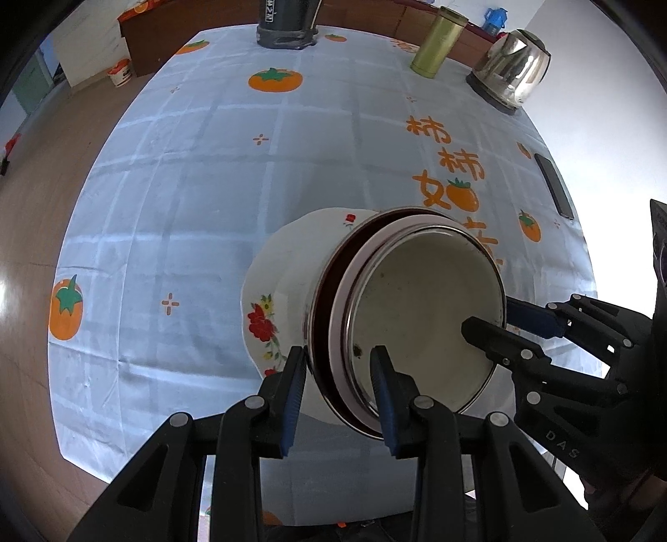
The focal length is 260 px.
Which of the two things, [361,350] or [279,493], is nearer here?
[361,350]

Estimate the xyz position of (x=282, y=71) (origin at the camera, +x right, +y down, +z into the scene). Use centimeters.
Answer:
(-9.3, -37.5, 32.1)

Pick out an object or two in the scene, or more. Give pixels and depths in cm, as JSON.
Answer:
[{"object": "white flowered plate", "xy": [284, 267], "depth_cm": 20.6}, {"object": "cream-coloured bowl", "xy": [421, 309], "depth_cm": 16.4}, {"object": "table", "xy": [188, 188], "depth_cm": 24.4}]

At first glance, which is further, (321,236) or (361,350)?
(321,236)

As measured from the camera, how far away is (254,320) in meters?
0.185

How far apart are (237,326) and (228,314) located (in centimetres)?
1.4

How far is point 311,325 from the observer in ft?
0.350

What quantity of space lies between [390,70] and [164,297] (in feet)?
1.829

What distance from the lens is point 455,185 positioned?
31.0cm

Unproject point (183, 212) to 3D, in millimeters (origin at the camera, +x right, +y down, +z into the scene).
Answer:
(-168, -82, 237)

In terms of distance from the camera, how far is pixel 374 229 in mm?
115

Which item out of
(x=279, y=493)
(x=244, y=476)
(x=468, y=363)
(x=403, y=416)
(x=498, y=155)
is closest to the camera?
(x=244, y=476)

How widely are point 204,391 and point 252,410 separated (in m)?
0.168

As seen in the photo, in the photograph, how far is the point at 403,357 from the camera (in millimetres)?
160

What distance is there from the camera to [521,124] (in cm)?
43.9

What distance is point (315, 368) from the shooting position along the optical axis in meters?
0.107

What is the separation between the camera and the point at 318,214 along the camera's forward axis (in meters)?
0.212

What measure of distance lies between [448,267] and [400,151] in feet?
0.771
